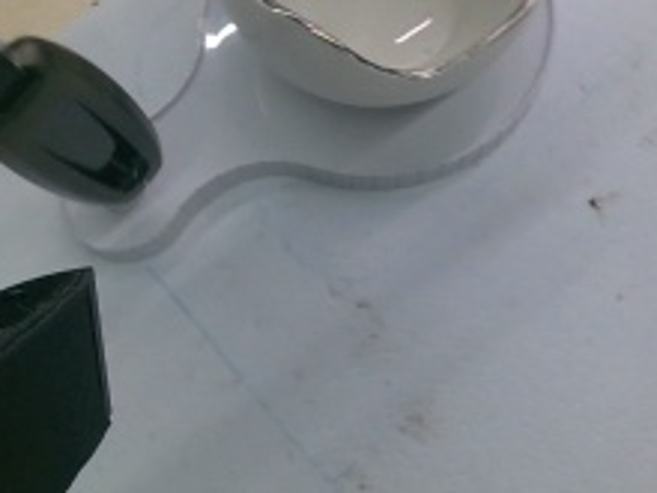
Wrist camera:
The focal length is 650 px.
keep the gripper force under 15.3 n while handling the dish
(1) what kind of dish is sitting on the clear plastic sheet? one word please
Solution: bowl
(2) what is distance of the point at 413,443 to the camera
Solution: 267 millimeters
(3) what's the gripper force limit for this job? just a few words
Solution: under 15.3 n
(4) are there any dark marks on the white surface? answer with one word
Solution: yes
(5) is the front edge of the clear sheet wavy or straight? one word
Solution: wavy
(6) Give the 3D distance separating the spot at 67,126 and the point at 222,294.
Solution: 101 millimeters
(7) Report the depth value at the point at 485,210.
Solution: 293 millimeters
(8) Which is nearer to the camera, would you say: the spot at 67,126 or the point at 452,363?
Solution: the spot at 67,126
